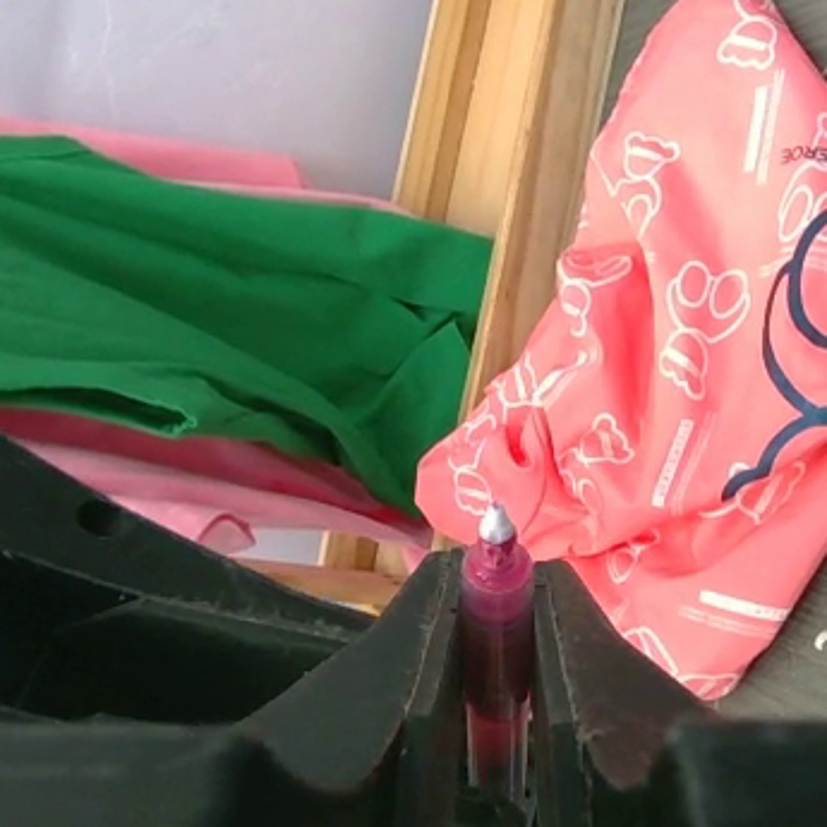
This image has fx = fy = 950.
- Is it true that the pink patterned cloth at 693,418 is anywhere but the right half of the image?
- no
- If this image were projected onto a see-through screen, is the pink patterned cloth at 693,418 on the left or right for viewers on the projector's side?
- right
